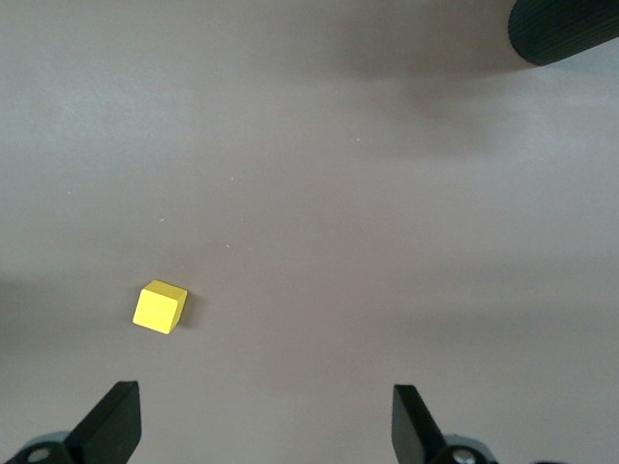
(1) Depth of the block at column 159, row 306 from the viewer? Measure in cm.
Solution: 54.8 centimetres.
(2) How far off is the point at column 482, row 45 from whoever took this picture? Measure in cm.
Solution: 55.1 centimetres.
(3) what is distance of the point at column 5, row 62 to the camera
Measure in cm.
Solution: 54.6 centimetres.
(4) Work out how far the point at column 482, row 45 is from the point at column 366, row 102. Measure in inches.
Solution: 6.4 inches.
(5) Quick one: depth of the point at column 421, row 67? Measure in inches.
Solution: 21.8 inches.
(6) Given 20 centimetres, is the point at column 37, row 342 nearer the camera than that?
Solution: No.
